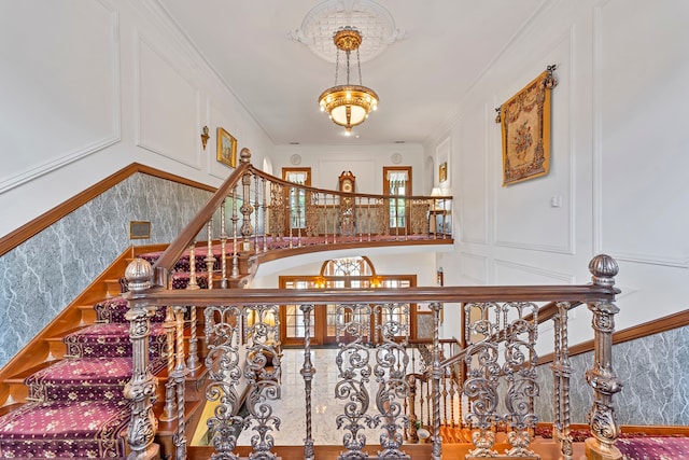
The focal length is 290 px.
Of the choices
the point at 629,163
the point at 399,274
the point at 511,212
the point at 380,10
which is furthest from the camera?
the point at 399,274

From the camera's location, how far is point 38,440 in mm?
1448

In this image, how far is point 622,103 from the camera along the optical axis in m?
2.24

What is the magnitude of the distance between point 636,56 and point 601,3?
2.28 feet

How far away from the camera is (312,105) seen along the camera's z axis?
5.58 metres

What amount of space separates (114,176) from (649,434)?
14.2ft

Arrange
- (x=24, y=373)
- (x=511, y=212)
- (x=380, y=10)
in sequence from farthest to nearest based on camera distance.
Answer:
(x=511, y=212) → (x=380, y=10) → (x=24, y=373)

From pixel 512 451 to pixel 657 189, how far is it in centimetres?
200

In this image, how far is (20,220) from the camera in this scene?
1955 millimetres

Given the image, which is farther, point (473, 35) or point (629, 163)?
point (473, 35)

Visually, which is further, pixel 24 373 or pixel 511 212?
pixel 511 212

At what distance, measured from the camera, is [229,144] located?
519 centimetres

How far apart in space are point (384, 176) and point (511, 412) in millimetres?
7462

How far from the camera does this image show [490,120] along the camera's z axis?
4340 millimetres

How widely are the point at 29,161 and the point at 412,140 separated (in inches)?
293

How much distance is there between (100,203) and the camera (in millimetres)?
2541

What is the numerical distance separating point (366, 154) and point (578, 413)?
708cm

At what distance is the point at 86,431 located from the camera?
1460 millimetres

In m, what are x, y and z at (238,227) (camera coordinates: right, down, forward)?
(-2.12, -0.04, 5.79)

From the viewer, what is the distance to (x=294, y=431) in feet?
14.3

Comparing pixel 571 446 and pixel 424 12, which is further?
pixel 424 12

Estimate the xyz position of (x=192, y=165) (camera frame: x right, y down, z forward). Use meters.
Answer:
(-2.11, -0.90, 4.03)

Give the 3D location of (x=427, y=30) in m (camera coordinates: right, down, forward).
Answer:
(0.99, -2.35, 3.43)
